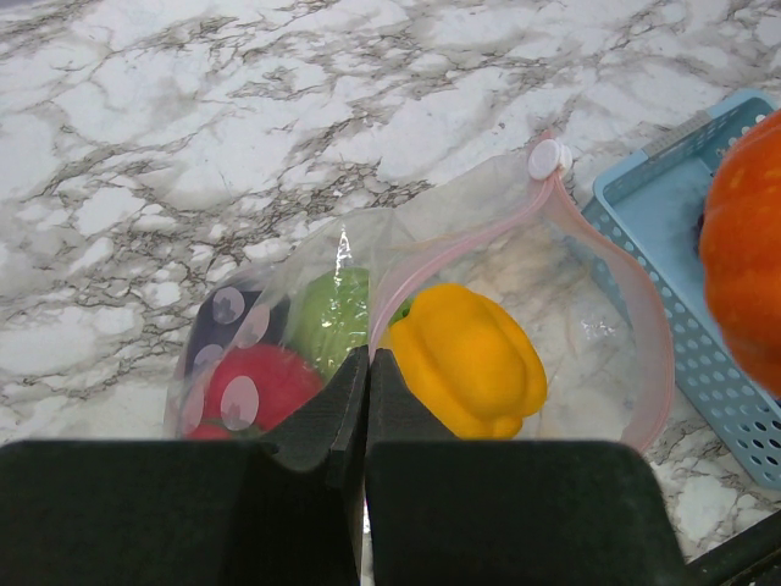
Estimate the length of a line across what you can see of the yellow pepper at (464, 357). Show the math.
Physical size ≈ 8.2 cm
Edge pixels: (412, 305), (524, 417)
Apparent size = √((524 − 412)² + (417 − 305)²) = 158 px
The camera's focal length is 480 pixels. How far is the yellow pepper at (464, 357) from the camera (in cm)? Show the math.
Depth = focal length × physical size ÷ apparent size = 480 × 8.2 ÷ 158 = 24.9 cm
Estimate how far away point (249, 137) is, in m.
0.45
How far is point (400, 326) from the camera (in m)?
0.26
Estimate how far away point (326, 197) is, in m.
0.44
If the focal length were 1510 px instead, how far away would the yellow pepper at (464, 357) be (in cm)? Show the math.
Depth = focal length × physical size ÷ apparent size = 1510 × 8.2 ÷ 158 = 78.4 cm
